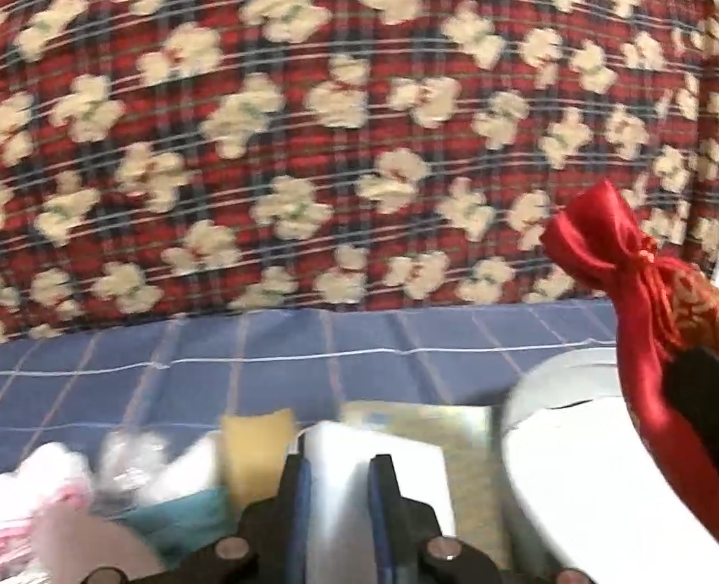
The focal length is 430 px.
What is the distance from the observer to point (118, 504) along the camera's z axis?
21.3 centimetres

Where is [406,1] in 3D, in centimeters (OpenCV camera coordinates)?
(5.0, -29.6, 35.1)

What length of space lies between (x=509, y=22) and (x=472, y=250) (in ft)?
0.948

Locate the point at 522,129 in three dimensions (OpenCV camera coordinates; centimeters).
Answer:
(19.3, -20.0, 45.2)

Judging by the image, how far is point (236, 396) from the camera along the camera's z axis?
0.335 metres

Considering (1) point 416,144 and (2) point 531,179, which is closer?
(1) point 416,144

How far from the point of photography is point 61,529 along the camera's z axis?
13.6cm

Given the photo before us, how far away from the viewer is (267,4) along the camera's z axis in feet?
1.071

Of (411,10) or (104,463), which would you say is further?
(411,10)

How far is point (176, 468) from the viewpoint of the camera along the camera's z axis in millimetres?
220

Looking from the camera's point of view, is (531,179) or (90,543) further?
(531,179)

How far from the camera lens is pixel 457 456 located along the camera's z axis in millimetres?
205

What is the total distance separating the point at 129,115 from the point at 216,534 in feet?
1.204

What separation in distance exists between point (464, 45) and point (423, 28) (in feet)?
0.164

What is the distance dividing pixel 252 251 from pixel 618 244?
37.8cm

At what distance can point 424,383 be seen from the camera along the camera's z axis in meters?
0.363

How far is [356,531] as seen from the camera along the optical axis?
10.5cm

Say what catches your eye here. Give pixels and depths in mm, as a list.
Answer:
- blue checked cloth (6,387): 324 mm
- tub (591,497): 230 mm
- white foam block (345,511): 107 mm
- pouch (647,382): 97 mm
